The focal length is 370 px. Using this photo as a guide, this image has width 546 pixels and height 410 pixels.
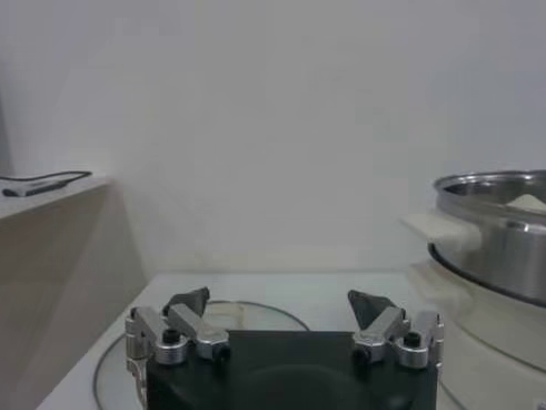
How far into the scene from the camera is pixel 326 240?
722 millimetres

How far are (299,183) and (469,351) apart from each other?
427mm

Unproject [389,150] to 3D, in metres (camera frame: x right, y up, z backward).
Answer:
(0.217, 0.100, -0.683)

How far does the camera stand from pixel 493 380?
31.6 cm

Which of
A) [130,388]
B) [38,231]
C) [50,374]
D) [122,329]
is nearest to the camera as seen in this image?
[130,388]

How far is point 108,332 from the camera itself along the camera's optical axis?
52.2 centimetres

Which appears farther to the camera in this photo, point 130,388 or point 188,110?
point 188,110

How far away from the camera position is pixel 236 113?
68.4cm

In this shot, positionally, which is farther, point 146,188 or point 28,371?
point 28,371

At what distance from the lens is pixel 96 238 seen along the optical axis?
2.454 feet

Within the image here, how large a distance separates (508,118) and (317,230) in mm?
399

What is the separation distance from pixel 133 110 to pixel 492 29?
660 millimetres

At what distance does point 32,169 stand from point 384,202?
0.700 meters

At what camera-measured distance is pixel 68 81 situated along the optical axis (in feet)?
2.258

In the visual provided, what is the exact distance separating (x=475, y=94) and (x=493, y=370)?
0.511 m

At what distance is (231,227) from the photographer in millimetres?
728

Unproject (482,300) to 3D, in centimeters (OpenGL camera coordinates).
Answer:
(18.0, -8.2, -31.6)

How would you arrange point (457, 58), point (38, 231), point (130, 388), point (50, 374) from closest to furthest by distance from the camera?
point (130, 388), point (457, 58), point (38, 231), point (50, 374)

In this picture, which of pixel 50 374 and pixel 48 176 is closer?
pixel 48 176

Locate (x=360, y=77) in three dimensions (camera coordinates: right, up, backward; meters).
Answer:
(0.158, 0.229, -0.661)

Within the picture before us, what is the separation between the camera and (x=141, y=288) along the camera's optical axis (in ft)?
2.510

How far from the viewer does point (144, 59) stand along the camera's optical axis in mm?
673

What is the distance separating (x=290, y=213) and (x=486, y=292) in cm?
43.7
